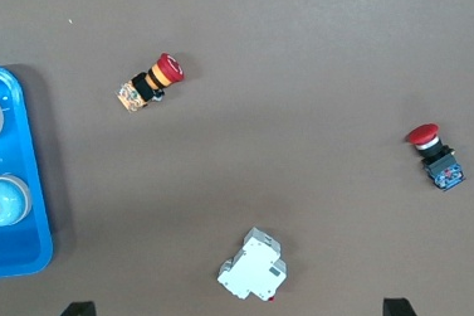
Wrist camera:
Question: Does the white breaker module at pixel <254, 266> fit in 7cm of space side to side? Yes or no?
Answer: No

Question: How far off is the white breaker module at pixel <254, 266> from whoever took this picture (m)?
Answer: The estimated depth of the white breaker module at pixel <254, 266> from the camera is 0.599m.

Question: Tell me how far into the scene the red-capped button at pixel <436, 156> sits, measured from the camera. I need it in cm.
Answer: The camera is separated from the red-capped button at pixel <436, 156> by 58.3cm.

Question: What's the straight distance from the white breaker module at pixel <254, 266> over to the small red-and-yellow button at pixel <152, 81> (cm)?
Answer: Straight-line distance, the white breaker module at pixel <254, 266> to the small red-and-yellow button at pixel <152, 81>: 25.6cm.

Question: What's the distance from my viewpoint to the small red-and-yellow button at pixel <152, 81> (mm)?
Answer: Relative to the camera, the small red-and-yellow button at pixel <152, 81> sits at a depth of 573mm.

